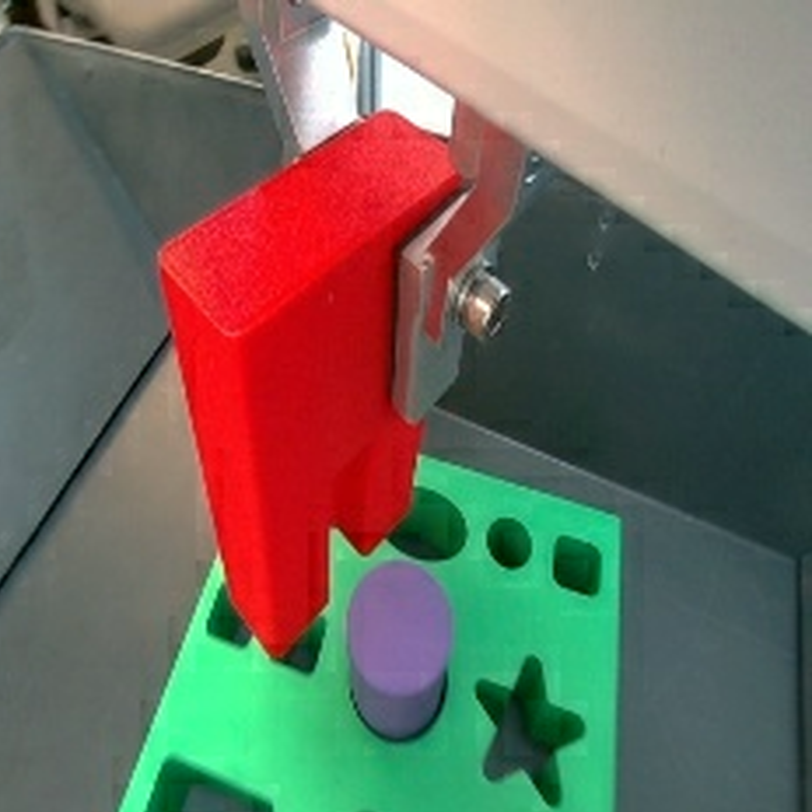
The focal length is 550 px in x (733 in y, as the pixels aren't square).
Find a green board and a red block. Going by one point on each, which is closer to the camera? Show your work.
Green board: pixel (271, 764), depth ≈ 27.4 cm
Red block: pixel (281, 302), depth ≈ 10.6 cm
Depths: 10.6 < 27.4
Closer: red block
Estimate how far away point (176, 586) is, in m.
0.37
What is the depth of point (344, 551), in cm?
32.5
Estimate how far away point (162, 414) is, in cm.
44.1
